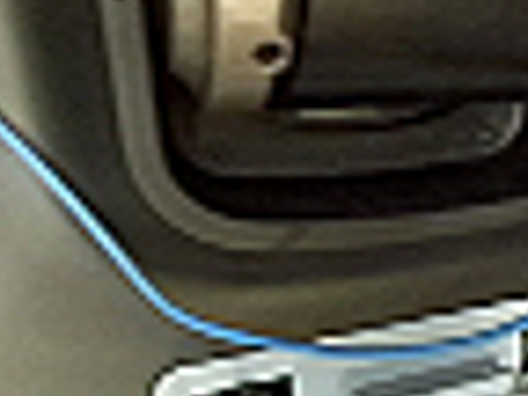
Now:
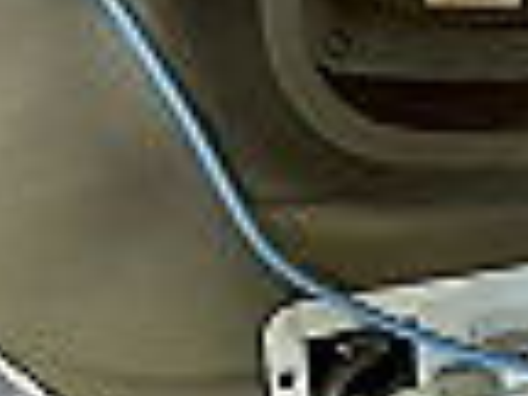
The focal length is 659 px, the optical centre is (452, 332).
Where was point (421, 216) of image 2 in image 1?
[285, 289]
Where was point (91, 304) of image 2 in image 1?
out of view
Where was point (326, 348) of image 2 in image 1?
out of view
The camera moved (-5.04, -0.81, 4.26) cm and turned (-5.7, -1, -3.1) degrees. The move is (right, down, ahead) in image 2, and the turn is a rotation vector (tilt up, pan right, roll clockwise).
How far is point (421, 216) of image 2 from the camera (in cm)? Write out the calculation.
Same point in image 1: (285, 289)
Lens distortion: small
Corrected for the turn = (285, 289) rotated by (5.7, 1, 3.1) degrees = (300, 214)
Shift in x = 300 - 421 = -121 px
Pixels from centre = 300 - 452 = -152 px
Depth = (focal length × move right - pixels from centre × move ahead) / shift = (659 × (-5.04) - (-152) × 4.26) / (-121) = (-3321.36 - (-647.52)) / (-121) = -2673.84 / (-121) = 22.1 cm
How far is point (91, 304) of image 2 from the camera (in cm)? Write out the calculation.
Same point in image 1: out of view, so can't triangulate
Depth by eye ≈ 18.6 cm
